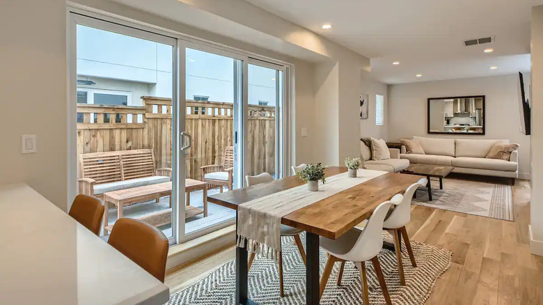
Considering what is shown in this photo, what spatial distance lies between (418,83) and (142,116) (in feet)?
23.8

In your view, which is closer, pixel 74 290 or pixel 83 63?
pixel 74 290

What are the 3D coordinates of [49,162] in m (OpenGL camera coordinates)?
(-1.41, -0.06, -1.89)

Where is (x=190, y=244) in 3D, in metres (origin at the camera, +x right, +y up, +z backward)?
(-0.74, -0.84, -2.72)

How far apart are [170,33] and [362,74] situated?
419 centimetres

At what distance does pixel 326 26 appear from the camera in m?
3.33

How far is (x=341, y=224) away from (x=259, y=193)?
0.76m

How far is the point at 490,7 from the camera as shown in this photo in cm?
283

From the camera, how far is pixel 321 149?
4.28m

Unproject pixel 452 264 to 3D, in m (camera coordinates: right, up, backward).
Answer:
(1.55, -0.96, -2.55)

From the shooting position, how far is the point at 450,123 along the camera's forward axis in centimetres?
739

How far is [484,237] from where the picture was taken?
126 inches

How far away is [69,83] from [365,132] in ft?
20.2

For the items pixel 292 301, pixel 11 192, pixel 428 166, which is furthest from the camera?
pixel 428 166

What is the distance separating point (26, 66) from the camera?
1787 mm

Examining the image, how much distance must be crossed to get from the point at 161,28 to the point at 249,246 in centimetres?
192

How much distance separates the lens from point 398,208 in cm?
210

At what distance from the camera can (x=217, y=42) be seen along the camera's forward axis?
294cm

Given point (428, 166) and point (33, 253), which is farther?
point (428, 166)

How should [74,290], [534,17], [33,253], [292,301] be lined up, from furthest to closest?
[534,17], [292,301], [33,253], [74,290]

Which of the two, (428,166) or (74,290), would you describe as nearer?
(74,290)

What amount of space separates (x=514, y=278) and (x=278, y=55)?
314 cm

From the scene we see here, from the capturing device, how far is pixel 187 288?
219 cm
